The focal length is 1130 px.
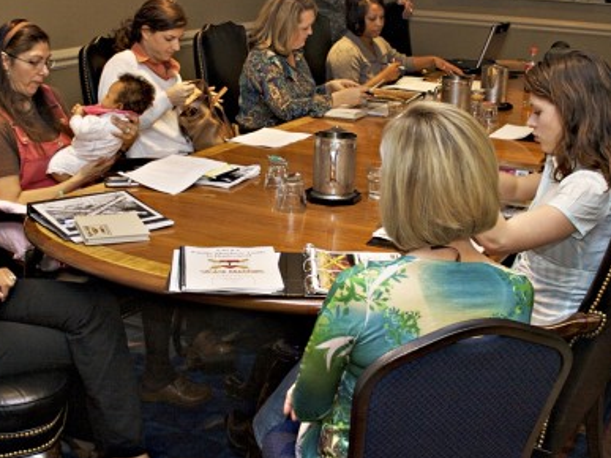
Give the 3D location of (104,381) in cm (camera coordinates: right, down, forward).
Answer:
(-48, 36, 267)

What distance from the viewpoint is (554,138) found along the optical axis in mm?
2636

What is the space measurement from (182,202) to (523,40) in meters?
5.14

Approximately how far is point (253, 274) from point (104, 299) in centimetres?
48

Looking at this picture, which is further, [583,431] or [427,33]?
[427,33]

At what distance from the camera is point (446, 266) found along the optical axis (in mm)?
1852

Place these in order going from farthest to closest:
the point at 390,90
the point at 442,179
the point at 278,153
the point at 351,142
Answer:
1. the point at 390,90
2. the point at 278,153
3. the point at 351,142
4. the point at 442,179

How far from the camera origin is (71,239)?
8.77 ft

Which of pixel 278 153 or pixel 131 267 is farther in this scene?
pixel 278 153

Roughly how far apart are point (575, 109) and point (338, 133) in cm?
72

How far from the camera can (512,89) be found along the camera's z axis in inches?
205

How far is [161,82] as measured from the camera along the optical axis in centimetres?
404

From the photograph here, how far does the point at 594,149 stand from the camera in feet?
8.41

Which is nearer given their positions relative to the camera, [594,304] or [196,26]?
[594,304]

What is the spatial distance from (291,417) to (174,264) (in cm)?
50

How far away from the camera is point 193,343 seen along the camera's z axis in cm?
359

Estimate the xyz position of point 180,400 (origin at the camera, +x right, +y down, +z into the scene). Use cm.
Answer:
(-37, 51, 333)

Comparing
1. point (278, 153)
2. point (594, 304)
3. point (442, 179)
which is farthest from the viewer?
point (278, 153)

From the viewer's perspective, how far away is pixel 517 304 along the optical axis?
1.90 meters

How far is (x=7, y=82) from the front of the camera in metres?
3.33

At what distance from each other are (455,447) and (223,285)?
0.72m

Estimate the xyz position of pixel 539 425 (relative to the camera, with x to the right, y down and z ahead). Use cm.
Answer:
(39, 33, 189)

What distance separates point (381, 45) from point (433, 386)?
3.82m
